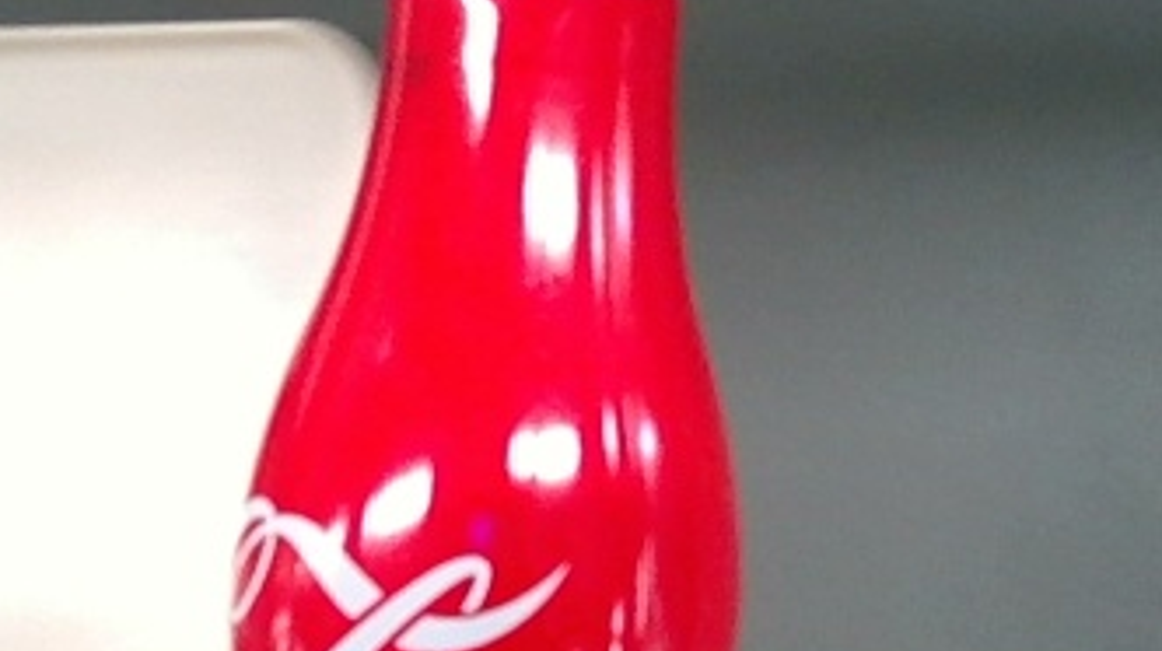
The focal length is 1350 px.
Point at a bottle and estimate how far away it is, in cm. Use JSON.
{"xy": [484, 617], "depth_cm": 11.5}
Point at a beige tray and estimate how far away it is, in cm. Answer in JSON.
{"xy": [1, 271], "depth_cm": 45.0}
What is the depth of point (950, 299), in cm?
41.9
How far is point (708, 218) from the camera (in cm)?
42.6
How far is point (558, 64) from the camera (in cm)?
11.7
